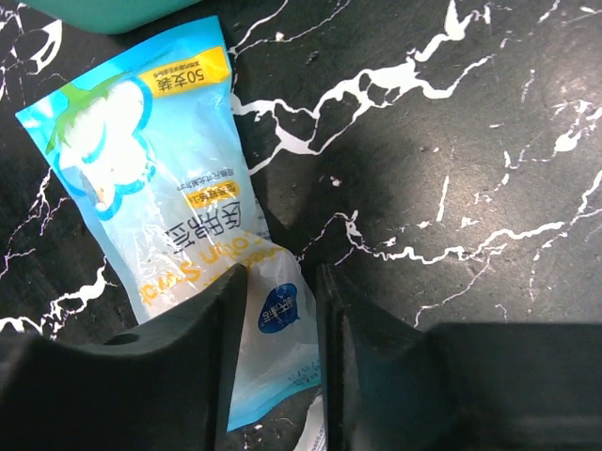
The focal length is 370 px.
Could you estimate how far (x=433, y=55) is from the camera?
0.437ft

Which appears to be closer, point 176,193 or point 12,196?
point 176,193

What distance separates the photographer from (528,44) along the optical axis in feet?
0.413

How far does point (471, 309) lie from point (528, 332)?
120 millimetres

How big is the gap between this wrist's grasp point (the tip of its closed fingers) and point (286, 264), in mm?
16

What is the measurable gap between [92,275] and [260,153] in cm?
10.5

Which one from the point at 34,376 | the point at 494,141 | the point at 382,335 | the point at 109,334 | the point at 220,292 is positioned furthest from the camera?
the point at 109,334

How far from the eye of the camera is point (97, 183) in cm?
14.4

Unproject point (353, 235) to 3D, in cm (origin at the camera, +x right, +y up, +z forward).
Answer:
(2.1, -0.3, 14.9)

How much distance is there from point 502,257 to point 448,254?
0.064 ft

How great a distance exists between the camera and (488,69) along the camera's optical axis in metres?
0.130

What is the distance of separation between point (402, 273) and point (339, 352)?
64mm

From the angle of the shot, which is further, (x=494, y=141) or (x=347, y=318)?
(x=494, y=141)

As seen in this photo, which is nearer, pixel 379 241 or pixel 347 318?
pixel 347 318

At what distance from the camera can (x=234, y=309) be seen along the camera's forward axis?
12.0 cm

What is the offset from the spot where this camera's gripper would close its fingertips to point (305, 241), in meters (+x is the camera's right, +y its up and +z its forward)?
(0.010, 0.012, 0.005)

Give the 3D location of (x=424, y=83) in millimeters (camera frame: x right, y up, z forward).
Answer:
(45, 54, 135)

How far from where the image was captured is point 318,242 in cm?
15.3

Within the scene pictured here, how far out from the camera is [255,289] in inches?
5.26

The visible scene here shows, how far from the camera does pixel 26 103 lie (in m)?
0.174

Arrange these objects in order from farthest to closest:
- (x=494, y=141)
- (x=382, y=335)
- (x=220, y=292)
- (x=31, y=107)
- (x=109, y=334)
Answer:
1. (x=109, y=334)
2. (x=31, y=107)
3. (x=494, y=141)
4. (x=220, y=292)
5. (x=382, y=335)

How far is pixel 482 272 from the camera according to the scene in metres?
0.140

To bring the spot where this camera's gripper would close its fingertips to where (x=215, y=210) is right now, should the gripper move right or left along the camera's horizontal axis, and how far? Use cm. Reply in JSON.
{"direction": "left", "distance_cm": 2.3}

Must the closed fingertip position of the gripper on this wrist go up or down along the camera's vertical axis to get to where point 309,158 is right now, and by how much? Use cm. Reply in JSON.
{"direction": "up", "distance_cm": 4.5}

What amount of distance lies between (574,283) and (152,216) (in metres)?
0.157

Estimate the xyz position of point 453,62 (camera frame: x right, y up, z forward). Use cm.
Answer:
(5.5, 6.0, 13.2)

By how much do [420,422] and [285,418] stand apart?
0.140 m
